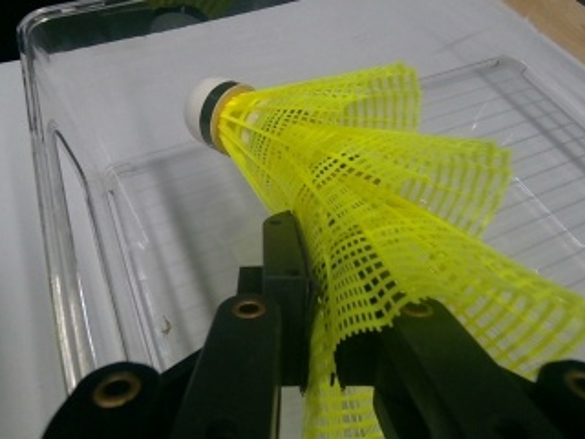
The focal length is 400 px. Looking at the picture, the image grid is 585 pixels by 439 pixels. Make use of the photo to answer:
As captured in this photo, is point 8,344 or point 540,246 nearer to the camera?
point 8,344

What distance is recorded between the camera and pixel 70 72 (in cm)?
21.9

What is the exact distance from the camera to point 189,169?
0.190 meters

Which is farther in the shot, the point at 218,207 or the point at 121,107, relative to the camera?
the point at 121,107

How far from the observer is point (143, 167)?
18.9 centimetres

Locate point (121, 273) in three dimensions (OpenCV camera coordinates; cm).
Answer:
(-7.0, 2.2, 15.9)

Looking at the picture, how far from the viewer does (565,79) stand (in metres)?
0.253

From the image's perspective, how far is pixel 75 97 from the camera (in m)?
0.209

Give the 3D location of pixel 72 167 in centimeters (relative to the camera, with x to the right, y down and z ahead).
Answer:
(-10.6, -2.5, 18.5)

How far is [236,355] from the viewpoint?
5.8cm

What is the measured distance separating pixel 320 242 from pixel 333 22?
22.5 centimetres

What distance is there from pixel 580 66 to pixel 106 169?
29.3cm

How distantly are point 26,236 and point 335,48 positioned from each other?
0.662ft

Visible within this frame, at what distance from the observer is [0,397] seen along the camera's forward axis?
13.2 centimetres

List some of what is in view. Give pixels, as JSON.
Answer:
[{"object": "clear plastic tray", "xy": [70, 275]}, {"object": "yellow shuttlecock", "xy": [362, 183]}]

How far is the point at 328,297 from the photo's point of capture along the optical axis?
78 millimetres

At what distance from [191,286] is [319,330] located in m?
0.093

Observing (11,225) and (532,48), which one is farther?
(532,48)
